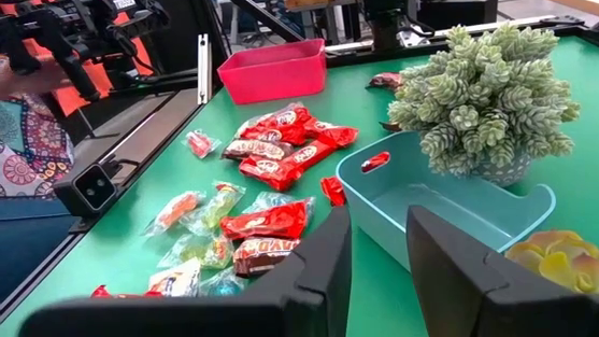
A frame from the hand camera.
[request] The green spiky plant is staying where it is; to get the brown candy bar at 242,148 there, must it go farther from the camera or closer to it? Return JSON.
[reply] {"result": "closer"}
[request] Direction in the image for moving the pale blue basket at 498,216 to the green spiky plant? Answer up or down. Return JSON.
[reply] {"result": "up"}
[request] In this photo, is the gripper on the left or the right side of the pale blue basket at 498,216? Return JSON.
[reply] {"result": "left"}
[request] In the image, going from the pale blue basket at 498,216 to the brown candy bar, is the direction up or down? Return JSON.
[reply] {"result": "up"}
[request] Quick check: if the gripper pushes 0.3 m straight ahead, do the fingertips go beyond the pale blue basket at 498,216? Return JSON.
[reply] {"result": true}
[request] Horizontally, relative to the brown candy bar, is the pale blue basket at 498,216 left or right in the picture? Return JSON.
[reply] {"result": "right"}
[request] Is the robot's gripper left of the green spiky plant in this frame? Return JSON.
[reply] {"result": true}
